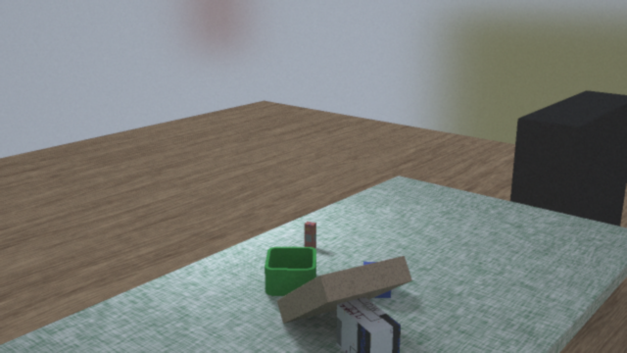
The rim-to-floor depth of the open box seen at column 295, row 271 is 1.7 in.
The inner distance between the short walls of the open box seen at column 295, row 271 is 3.3 in.
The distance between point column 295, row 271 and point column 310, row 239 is 7.6 in.
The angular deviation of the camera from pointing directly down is 72 deg.
